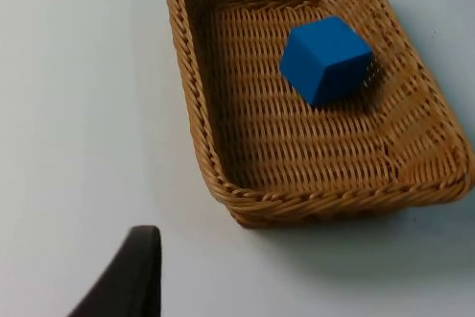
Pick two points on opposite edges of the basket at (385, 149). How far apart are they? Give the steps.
Physical size ≈ 19.7 cm
Edge pixels: (185, 95), (418, 56)
Size in the image = √((418 − 185)² + (95 − 56)²) = 236 px
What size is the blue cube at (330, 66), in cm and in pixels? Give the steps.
Physical size ≈ 7.9 cm
Edge pixels: (293, 29), (354, 90)
Size in the image = √((354 − 293)² + (90 − 29)²) = 86 px
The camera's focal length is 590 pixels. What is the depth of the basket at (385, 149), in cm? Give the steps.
Distance = focal length × physical size / size in the image = 590 × 19.7 / 236 = 49.2 cm
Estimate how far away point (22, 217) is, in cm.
43.7
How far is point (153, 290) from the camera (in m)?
0.091
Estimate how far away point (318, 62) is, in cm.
48.7
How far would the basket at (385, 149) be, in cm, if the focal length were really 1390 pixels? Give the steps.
Distance = focal length × physical size / size in the image = 1390 × 19.7 / 236 = 116.0 cm
